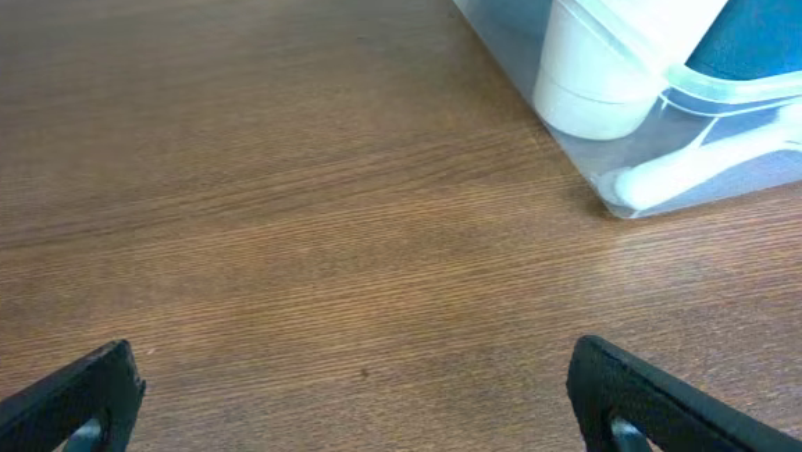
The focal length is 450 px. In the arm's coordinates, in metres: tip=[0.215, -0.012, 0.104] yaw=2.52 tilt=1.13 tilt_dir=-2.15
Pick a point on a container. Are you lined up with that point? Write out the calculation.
Container: at (596, 21)
Where the gripper would land, going straight down: below the picture
Gap right in the picture ~ 0.109 m
Gap up in the picture ~ 0.164 m
Picture right, in the arm's axes = (cos(yaw), sin(yaw)) = (cos(2.52), sin(2.52)) = (-0.813, 0.582)
Picture up, in the arm's axes = (-sin(yaw), cos(yaw)) = (-0.582, -0.813)
Move = gap right * picture right + gap up * picture up = 0.109 * (-0.813, 0.582) + 0.164 * (-0.582, -0.813) = (-0.184, -0.070) m
Goal = tip + move = (0.215, -0.012) + (-0.184, -0.070) = (0.031, -0.082) m
Distance to move = sqrt((-0.184)**2 + (-0.070)**2) = 0.197 m
Lined up (within 0.02 m)? 0.197 >= 0.02, so no
